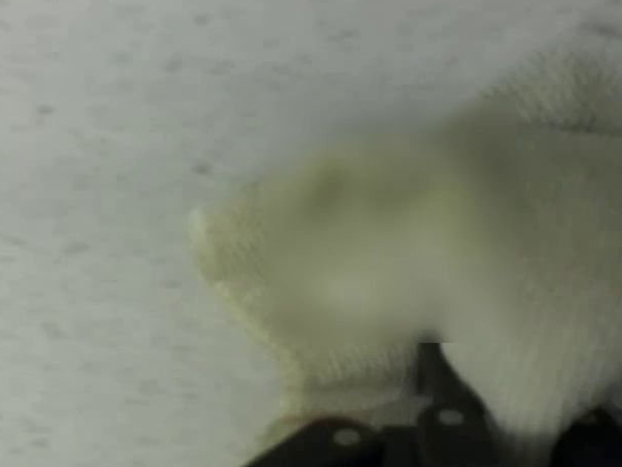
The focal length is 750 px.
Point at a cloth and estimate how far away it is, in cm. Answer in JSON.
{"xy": [547, 233], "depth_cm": 14.0}
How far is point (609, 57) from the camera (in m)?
0.153
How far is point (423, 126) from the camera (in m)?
0.162
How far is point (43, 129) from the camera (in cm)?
16.0
